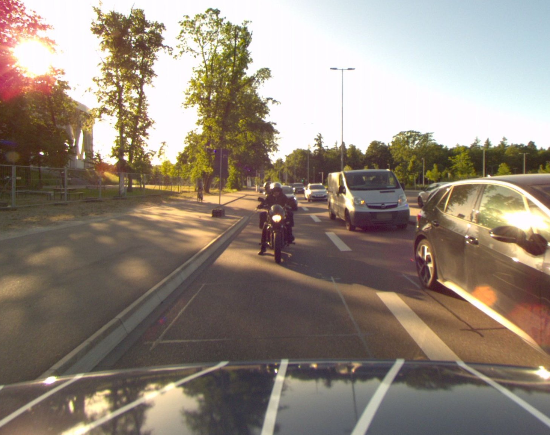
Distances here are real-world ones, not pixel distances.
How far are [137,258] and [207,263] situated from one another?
1418mm

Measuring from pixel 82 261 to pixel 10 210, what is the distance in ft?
36.2

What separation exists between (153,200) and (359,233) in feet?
64.2

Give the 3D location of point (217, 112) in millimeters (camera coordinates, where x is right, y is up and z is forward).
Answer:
(-6803, 12705, 40521)

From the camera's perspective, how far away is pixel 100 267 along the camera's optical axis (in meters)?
6.50

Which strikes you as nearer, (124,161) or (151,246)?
(151,246)

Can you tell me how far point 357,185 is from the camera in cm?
1216

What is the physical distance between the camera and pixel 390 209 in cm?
1013

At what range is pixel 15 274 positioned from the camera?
5949mm

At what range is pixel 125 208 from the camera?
1895cm

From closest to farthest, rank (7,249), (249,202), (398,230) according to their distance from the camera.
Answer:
(7,249) < (398,230) < (249,202)

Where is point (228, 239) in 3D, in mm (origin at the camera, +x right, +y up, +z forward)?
(-1391, -619, 10498)

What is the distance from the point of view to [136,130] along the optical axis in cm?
3362

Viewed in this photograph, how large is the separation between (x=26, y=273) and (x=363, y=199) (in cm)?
830

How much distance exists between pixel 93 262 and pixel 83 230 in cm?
482

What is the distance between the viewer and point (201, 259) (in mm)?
7384

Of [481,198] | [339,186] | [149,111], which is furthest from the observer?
[149,111]

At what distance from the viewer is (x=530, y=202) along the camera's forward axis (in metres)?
3.04

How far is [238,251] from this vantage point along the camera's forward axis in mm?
8807

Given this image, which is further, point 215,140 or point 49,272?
point 215,140

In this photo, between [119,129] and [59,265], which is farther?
[119,129]

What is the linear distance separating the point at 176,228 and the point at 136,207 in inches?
355

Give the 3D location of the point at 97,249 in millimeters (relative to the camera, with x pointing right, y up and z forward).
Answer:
(-4123, -709, 8189)
